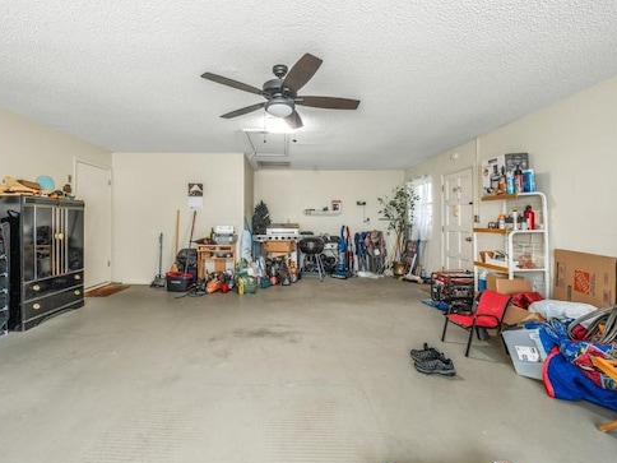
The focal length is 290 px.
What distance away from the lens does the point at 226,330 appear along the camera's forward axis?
3.25 metres

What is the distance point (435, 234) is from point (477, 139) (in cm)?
205

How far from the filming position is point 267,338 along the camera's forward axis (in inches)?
122

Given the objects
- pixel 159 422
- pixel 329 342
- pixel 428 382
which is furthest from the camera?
pixel 329 342

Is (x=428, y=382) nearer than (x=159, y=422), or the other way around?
(x=159, y=422)

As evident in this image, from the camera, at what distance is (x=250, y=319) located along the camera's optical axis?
12.0ft

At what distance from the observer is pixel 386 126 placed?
13.8 feet

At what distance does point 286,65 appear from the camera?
2312 millimetres

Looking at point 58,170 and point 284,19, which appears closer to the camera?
point 284,19

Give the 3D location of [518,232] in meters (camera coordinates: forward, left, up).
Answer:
(3.80, -2.45, 0.00)

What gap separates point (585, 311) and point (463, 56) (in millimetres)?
2397

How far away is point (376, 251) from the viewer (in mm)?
7175

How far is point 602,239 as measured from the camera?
124 inches

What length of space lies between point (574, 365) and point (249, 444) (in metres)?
2.30

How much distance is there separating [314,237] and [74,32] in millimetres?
5121

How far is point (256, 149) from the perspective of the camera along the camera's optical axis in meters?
5.27

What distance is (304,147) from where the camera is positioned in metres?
5.15

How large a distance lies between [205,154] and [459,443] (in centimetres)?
536

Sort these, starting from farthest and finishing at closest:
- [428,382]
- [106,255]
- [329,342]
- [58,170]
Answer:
[106,255], [58,170], [329,342], [428,382]

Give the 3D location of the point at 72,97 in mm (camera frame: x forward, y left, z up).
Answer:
(2775, 2616, 1473)

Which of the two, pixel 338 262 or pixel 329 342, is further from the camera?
pixel 338 262

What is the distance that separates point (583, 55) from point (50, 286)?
5925 mm

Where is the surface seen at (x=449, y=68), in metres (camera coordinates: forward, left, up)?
(2.61, -1.18, 1.42)
